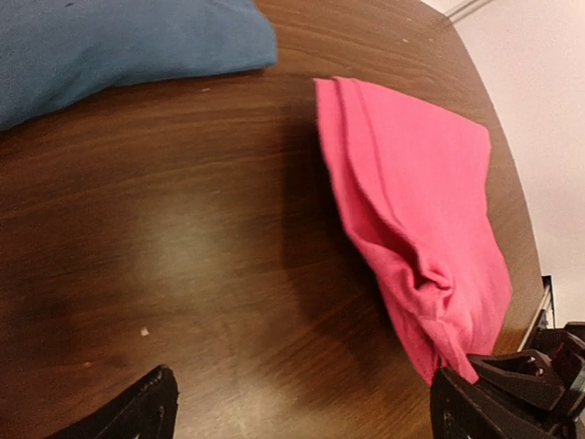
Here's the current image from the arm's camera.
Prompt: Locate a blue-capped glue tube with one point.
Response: I can't spot any blue-capped glue tube.

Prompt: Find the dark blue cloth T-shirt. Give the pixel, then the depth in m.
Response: column 110, row 41, 0.131 m

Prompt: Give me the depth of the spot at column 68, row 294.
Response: Approximately 0.129 m

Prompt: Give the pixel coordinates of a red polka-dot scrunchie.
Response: This photo doesn't show any red polka-dot scrunchie.

